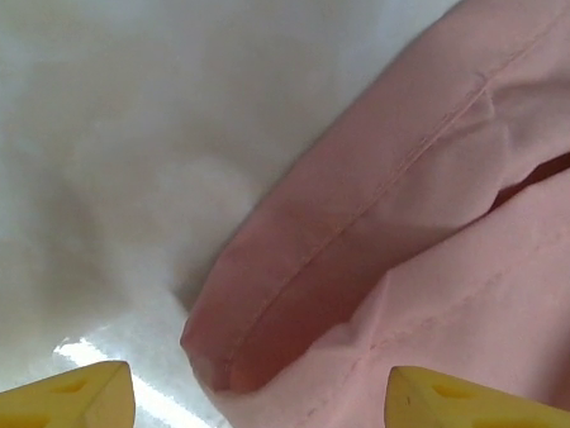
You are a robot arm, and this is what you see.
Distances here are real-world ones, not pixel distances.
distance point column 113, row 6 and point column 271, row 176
1.9 in
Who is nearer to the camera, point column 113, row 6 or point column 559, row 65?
point column 113, row 6
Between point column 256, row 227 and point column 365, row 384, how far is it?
1.9 in
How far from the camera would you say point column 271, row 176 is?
4.4 in
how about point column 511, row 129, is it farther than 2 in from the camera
yes
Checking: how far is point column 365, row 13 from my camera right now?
4.3 in
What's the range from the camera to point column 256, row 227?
4.4 in
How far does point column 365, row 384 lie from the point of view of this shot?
4.9 in
